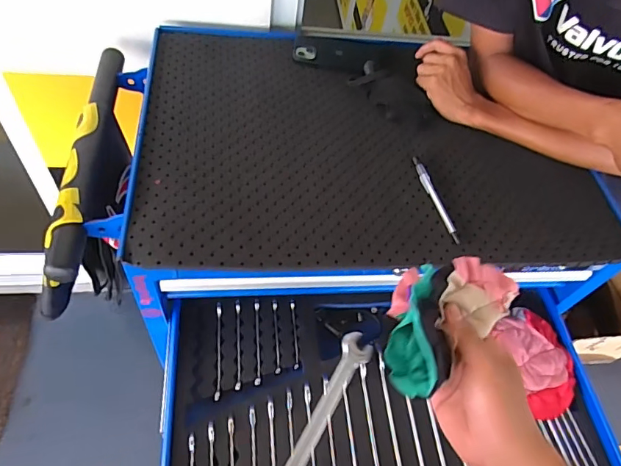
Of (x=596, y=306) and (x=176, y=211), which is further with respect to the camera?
(x=596, y=306)

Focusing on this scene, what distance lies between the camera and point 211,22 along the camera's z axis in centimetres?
82.3

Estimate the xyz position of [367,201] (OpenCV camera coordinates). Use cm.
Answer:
(7.7, -4.2, 60.8)

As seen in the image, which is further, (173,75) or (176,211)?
(173,75)

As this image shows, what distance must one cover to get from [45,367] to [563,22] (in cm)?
148.7

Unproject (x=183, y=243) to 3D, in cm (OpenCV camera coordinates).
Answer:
(-14.8, 1.2, 52.7)

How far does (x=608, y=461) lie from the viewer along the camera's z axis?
0.603 m

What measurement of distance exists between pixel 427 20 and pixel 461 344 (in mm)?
1344

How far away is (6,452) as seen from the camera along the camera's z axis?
123.0cm

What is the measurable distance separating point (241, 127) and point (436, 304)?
1.340 ft

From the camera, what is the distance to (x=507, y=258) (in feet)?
1.910

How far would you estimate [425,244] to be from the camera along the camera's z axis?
58.0 cm

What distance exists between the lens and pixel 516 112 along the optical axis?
69.6 centimetres

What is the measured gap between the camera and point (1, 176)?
1883mm

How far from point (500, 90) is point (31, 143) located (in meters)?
0.962

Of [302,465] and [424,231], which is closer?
[302,465]

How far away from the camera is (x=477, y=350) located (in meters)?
0.374

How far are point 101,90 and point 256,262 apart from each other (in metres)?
0.434

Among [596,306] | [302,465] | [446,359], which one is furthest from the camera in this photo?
[596,306]

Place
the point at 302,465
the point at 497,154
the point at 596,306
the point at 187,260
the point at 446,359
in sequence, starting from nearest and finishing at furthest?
the point at 302,465 < the point at 446,359 < the point at 187,260 < the point at 497,154 < the point at 596,306

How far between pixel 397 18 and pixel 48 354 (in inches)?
65.26

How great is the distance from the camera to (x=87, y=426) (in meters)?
1.277

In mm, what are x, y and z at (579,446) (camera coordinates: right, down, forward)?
(368, 292, 621)
